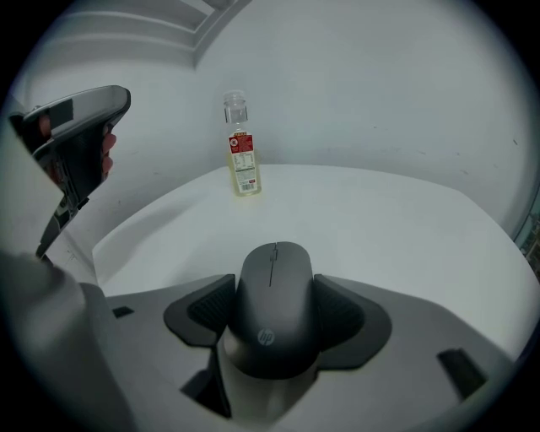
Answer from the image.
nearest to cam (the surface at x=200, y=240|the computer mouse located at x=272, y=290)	The computer mouse located at x=272, y=290
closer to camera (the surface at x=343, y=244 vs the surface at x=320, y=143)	The surface at x=343, y=244
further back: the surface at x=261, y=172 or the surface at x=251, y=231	The surface at x=261, y=172
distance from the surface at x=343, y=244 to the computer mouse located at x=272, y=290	11.5 cm
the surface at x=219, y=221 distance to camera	20.8 cm
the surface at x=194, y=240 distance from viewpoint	17.0 cm
